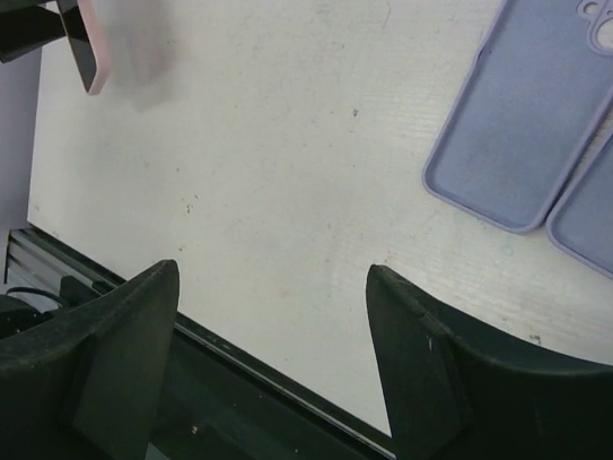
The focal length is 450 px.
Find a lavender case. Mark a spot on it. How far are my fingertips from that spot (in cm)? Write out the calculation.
Where the fingertips would meet: pixel (272, 272), depth ≈ 14.9 cm
Lavender case: pixel (543, 85), depth ≈ 25.1 cm
Ahead = object depth - fingertip depth = 25.1 - 14.9 = 10.2 cm
Right of the fingertips ≈ 15.3 cm
Down from the fingertips ≈ -9.4 cm
Total distance = √(ahead² + right² + down²) = √(10.2² + 15.3² + (-9.4)²) = 20.7 cm
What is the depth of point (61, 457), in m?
0.071
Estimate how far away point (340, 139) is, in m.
0.336
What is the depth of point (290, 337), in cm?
37.0
